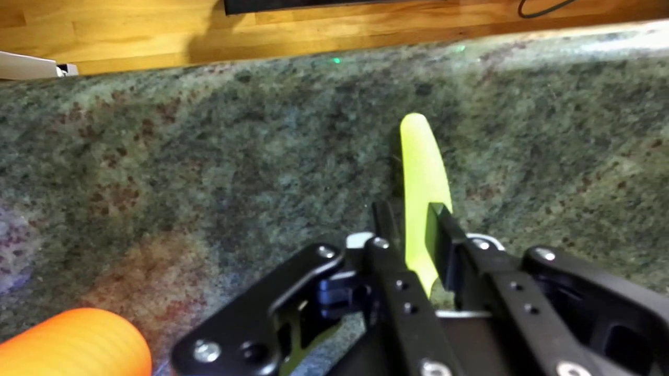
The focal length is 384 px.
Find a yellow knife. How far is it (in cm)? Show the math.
Location: (424, 177)
Edge pixels: (404, 206), (451, 203)
Size in pixels = √((451 − 404)² + (206 − 203)²) = 47 px
Real size ≈ 2.1 cm
Depth = focal length × real size ÷ size in pixels = 384 × 2.1 ÷ 47 = 17.2 cm
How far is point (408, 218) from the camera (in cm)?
17.1
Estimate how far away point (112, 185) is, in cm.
17.7
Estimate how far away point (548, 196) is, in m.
0.180
